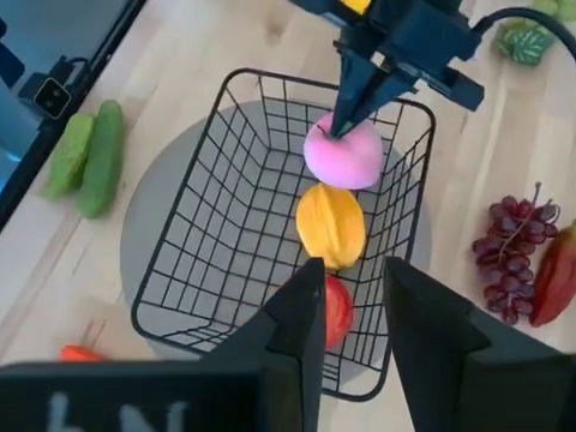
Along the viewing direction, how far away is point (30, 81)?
52.8 centimetres
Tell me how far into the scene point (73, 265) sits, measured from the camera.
49.7 centimetres
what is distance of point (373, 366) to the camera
42.3 centimetres
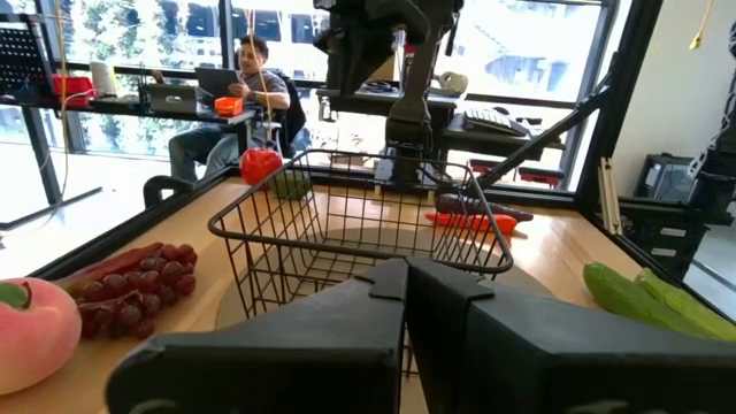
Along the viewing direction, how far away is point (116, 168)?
323.3 centimetres
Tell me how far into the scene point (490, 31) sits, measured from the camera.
273.8 centimetres
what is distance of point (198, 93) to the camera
204.5 centimetres
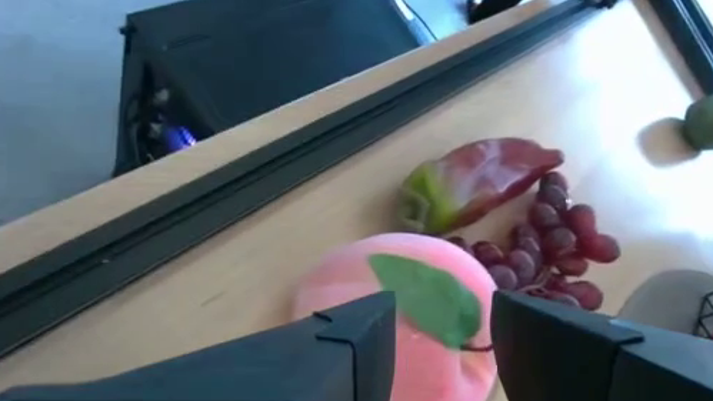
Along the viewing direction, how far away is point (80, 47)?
102.0 centimetres
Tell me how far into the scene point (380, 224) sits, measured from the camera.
24.0 centimetres
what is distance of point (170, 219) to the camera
17.8 centimetres
